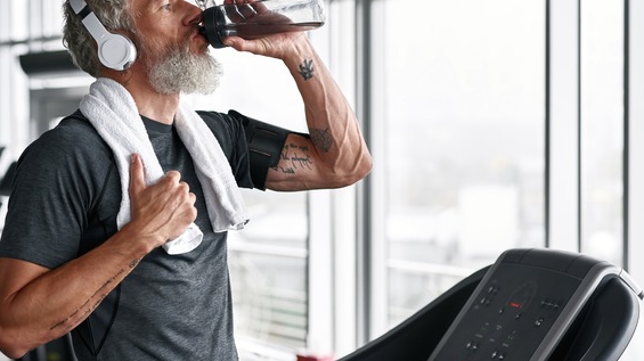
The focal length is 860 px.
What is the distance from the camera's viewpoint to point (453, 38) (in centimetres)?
392

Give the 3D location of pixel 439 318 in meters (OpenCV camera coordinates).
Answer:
(0.25, 0.29, 1.83)

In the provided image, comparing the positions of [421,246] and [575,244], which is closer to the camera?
[575,244]

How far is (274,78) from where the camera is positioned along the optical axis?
13.6ft

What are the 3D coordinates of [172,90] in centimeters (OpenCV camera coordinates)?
(-26, -16, 151)

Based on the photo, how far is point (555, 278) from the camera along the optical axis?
1.58 meters

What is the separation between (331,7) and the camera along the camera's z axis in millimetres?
3705

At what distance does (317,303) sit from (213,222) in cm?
242

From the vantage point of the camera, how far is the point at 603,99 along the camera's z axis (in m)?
2.82

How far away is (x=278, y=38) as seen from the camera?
1.63 m

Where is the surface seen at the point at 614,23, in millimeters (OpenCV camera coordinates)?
(922, -495, 2705)

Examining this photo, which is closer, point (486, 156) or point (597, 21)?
point (597, 21)

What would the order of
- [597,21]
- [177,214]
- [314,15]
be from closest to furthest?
[177,214]
[314,15]
[597,21]

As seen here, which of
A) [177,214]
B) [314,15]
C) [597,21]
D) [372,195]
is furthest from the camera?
[372,195]

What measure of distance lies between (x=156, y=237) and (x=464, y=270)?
287 cm

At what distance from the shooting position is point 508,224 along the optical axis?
4.13 metres

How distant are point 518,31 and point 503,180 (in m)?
0.81

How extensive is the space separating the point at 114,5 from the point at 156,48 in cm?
11

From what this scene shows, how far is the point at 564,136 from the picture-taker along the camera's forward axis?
277 centimetres

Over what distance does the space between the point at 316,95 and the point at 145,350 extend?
590mm

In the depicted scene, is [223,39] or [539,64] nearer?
[223,39]

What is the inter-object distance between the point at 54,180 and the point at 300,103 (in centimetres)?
277

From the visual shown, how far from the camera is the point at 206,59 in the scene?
154 centimetres
